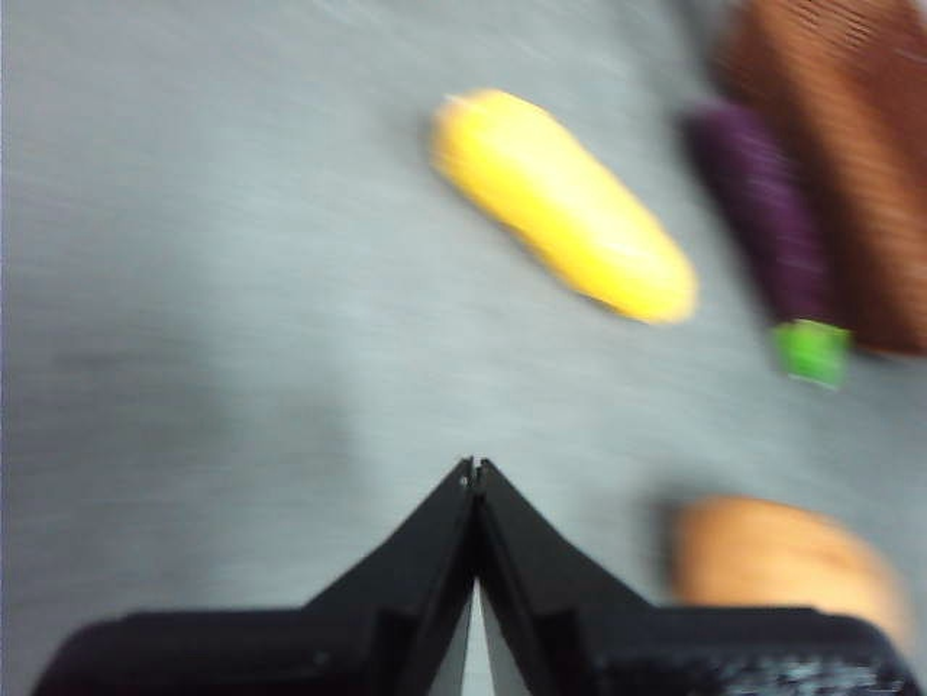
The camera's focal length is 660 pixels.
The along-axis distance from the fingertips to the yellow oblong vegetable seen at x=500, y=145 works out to 0.178 m.
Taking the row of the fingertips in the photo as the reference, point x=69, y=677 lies below it.
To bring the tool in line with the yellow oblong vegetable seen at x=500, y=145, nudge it right.
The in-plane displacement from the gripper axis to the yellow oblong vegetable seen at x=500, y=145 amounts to 0.011 m right and 0.055 m up.
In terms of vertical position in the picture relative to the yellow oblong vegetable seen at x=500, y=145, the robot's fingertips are further down.
